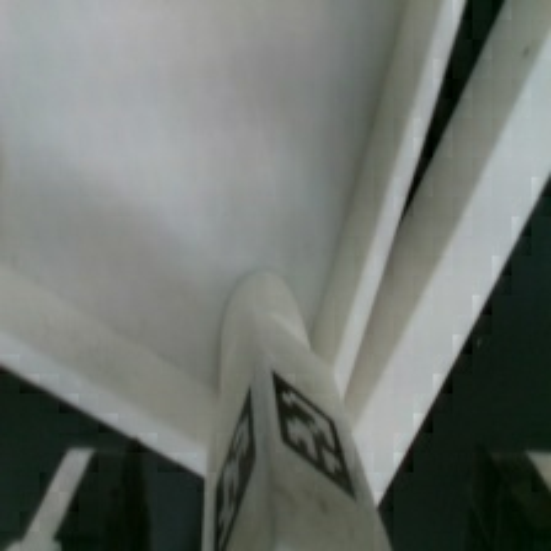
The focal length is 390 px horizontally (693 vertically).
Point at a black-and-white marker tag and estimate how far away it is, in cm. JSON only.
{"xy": [306, 426], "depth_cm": 8.7}
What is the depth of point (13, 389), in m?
0.150
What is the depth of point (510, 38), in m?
0.132
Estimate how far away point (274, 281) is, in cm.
15.1
